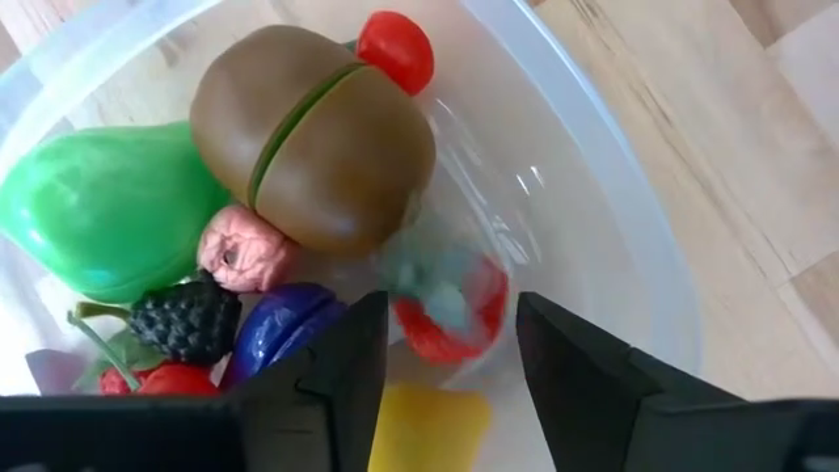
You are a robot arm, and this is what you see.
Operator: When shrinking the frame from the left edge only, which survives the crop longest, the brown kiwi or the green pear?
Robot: the brown kiwi
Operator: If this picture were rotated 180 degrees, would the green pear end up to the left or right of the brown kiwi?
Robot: right
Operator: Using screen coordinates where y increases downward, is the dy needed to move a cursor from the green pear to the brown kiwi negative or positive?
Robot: negative
